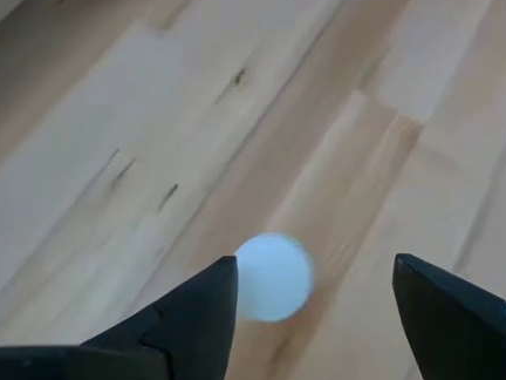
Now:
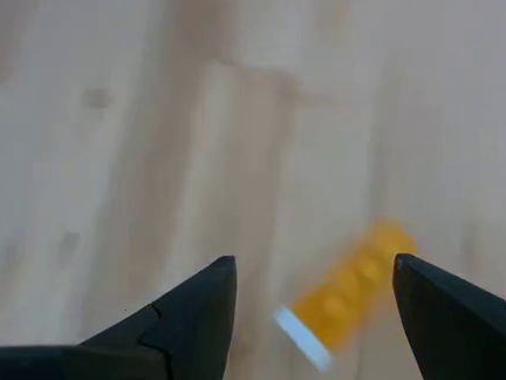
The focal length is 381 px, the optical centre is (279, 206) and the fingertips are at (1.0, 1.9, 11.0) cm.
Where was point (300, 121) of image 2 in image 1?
[415, 170]
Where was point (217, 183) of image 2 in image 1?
[321, 193]
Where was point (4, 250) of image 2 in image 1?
[113, 174]
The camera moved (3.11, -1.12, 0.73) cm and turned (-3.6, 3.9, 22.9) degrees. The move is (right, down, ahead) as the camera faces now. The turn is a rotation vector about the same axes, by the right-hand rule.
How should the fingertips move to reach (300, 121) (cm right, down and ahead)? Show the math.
Match in image 1: (415, 170)
Lens distortion: small
Corrected for the turn = (415, 170) rotated by (3.6, -3.9, -22.9) degrees = (359, 102)
Disparity in x = 359 - 300 = 59 px
Pixels from centre = 359 - 279 = 80 px
Depth = (focal length × move right - pixels from centre × move ahead) / disparity = (381 × 3.11 - 80 × 0.73) / 59 = (1184.91 - 58.4) / 59 = 1126.51 / 59 = 19.1 cm
Right of the camera = (x - centre x) × depth / focal length = (300 - 279) × 19.1 / 381 = 1.1 cm
Down from the camera = (y - centre y) × depth / focal length = (121 - 206) × 19.1 / 381 = -4.3 cm
Offset = (right, down, depth) - fingertips = (1.1, -4.3, 19.1) - (1.0, 1.9, 11.0) = (0.1, -6.2, 8.1) cm
Between the fingers? no
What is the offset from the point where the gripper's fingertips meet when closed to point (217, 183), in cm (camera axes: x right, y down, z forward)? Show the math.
Match in image 1: (321, 193)
Lens distortion: small
Corrected for the turn = (321, 193) rotated by (3.6, -3.9, -22.9) degrees = (283, 159)
Disparity in x = 283 - 217 = 66 px
Pixels from centre = 283 - 279 = 4 px
Depth = (focal length × move right - pixels from centre × move ahead) / disparity = (381 × 3.11 - 4 × 0.73) / 66 = (1184.91 - 2.92) / 66 = 1181.99 / 66 = 17.9 cm
Right of the camera = (x - centre x) × depth / focal length = (217 - 279) × 17.9 / 381 = -2.9 cm
Down from the camera = (y - centre y) × depth / focal length = (183 - 206) × 17.9 / 381 = -1.1 cm
Offset = (right, down, depth) - fingertips = (-2.9, -1.1, 17.9) - (1.0, 1.9, 11.0) = (-3.9, -3.0, 6.9) cm
Between the fingers? no
